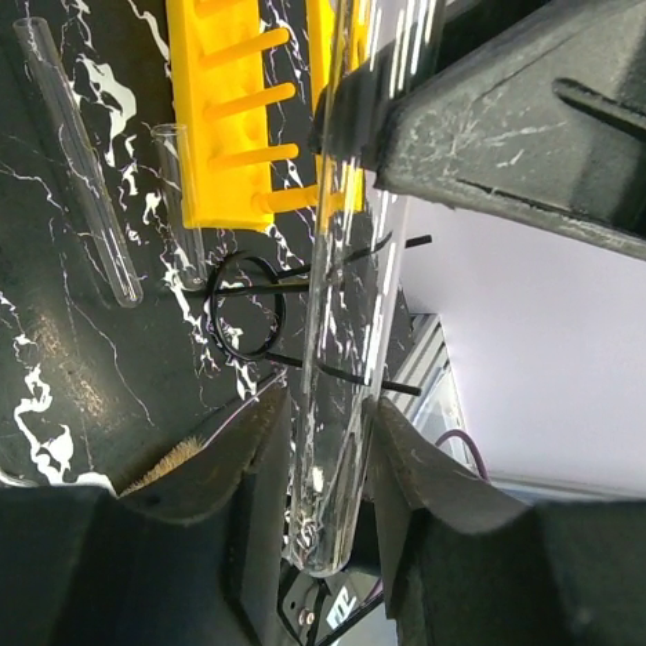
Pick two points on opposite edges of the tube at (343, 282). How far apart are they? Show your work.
Actual span ≈ 1.9 cm
Endpoints: (311, 277), (396, 291)
Span in pixels = sqrt((396 - 311)^2 + (291 - 277)^2) = 86 px
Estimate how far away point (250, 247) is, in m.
0.40
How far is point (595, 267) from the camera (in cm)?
58.4
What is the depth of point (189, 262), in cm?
35.3
